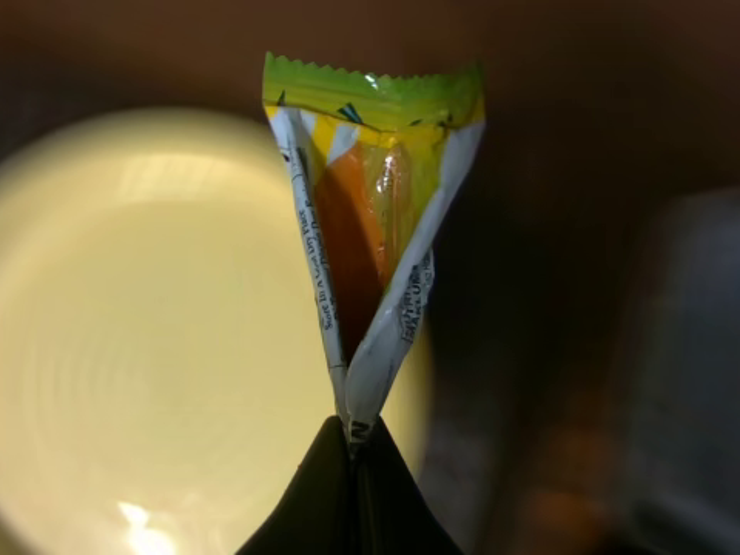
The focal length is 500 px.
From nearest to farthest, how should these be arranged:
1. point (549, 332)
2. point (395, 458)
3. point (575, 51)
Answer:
point (395, 458), point (549, 332), point (575, 51)

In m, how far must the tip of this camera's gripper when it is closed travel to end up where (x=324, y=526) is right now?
0.04

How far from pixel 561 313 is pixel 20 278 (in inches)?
8.95

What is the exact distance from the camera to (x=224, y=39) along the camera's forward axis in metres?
0.23

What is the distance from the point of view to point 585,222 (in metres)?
0.23

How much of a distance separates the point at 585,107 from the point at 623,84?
23 mm

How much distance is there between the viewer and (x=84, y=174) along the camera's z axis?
195 millimetres

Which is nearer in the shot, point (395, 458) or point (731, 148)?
point (395, 458)

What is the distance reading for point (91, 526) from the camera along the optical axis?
0.627ft

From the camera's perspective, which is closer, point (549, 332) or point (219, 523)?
point (219, 523)

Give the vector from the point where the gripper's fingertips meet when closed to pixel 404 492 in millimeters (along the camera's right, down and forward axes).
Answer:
(9, -6, -29)

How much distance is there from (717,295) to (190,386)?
22.6 cm

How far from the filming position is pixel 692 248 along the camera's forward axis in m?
0.22

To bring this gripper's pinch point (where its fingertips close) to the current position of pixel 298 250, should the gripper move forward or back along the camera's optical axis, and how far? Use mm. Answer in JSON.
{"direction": "forward", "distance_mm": 109}

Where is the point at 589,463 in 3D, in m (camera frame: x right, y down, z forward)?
(0.090, 0.076, 0.209)

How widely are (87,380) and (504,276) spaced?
0.18m

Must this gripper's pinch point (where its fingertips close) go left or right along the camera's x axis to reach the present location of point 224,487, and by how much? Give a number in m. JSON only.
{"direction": "left", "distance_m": 0.054}

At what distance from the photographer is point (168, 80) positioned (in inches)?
8.96

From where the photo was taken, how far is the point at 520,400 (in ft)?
0.69

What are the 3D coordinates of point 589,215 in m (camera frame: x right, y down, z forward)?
(0.098, -0.028, 0.227)

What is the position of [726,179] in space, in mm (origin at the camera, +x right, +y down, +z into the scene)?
(163, -45, 234)

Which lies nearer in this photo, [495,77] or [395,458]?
[395,458]

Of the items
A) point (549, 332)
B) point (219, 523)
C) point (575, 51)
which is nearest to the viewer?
point (219, 523)

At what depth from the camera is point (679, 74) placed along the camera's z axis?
0.24 m

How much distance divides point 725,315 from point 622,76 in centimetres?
11.8

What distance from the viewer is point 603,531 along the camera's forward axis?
20.4 centimetres

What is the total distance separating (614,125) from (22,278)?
268 millimetres
